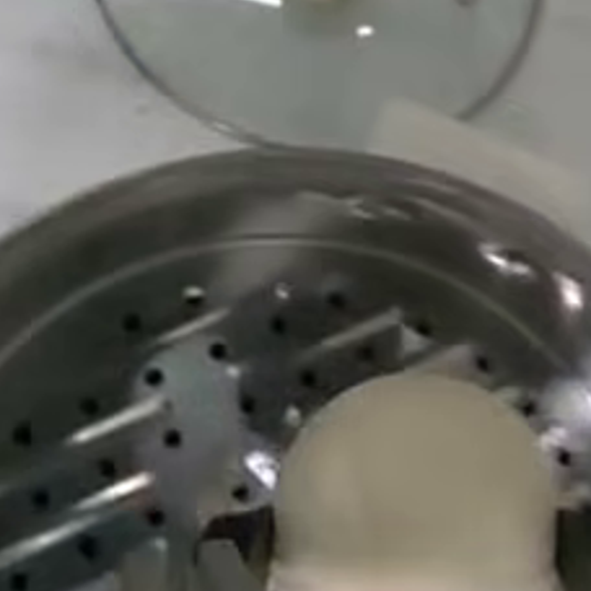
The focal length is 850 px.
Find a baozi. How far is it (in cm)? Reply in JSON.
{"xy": [408, 496], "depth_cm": 21.5}
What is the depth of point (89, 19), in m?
0.490
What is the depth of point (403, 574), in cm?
21.3
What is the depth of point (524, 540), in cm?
21.5
